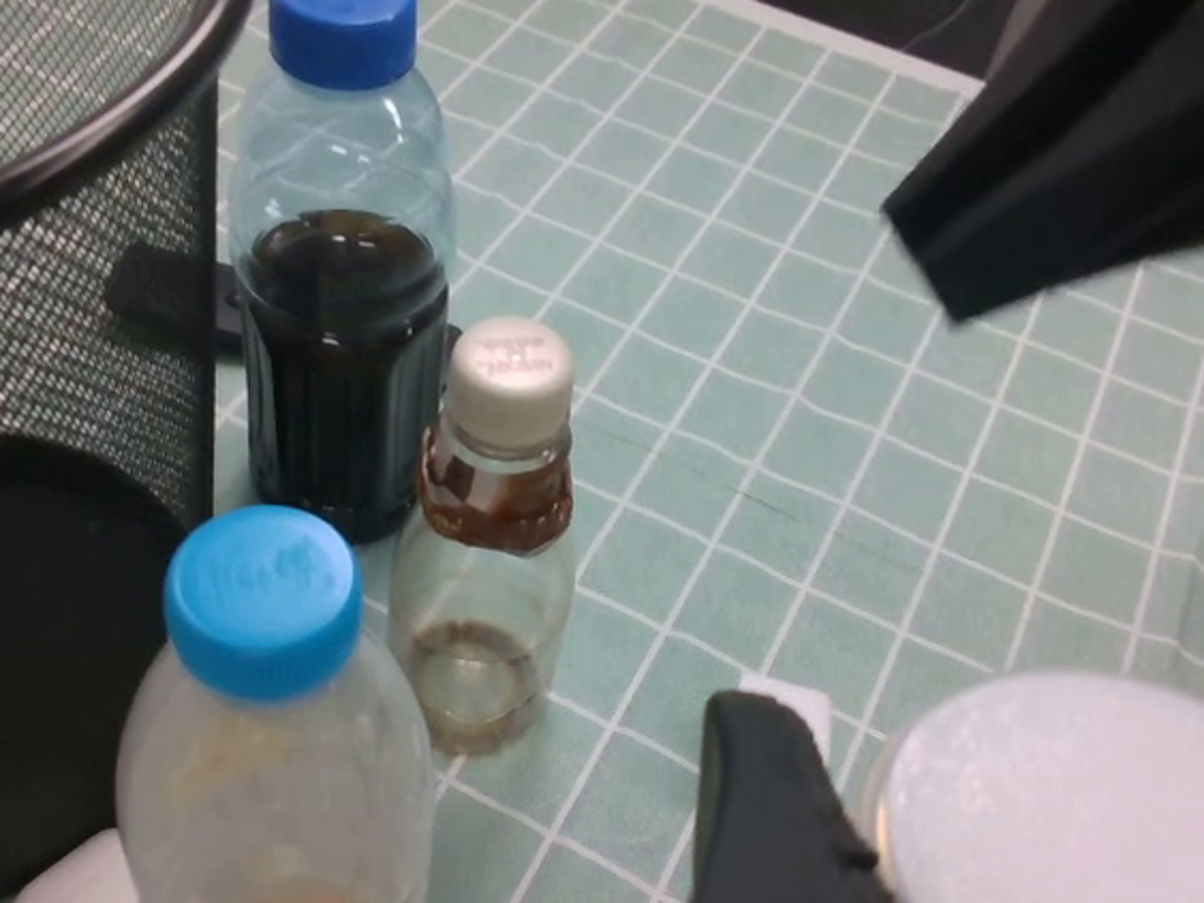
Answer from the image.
Input: The white cap at (507, 399) — how wide is it in reality?
Output: 1.2 in
Input: Need the closer of the dark bottle at (345, 287) and the white cap at (507, 399) to the camera.
Output: The white cap
